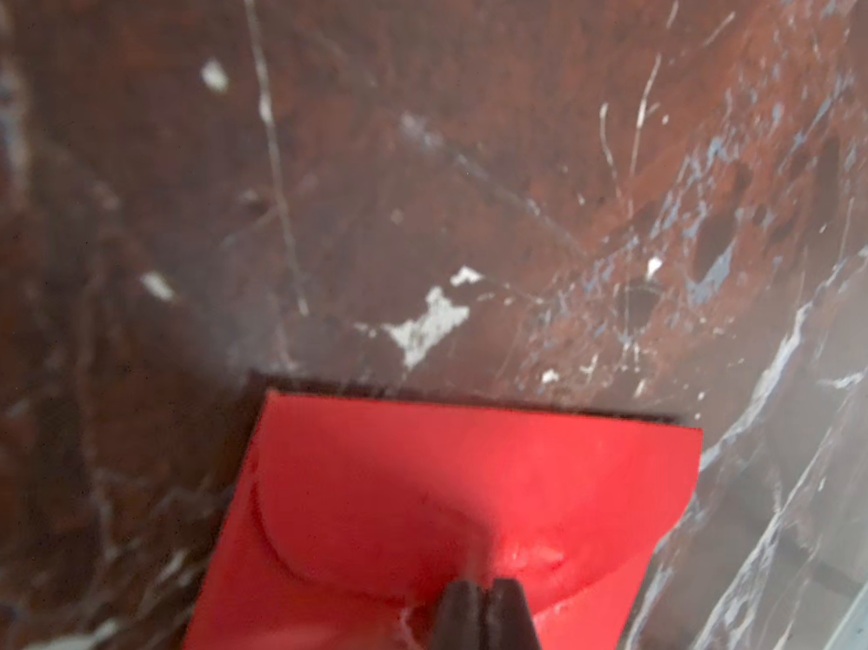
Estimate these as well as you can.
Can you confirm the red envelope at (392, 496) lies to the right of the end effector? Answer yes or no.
No
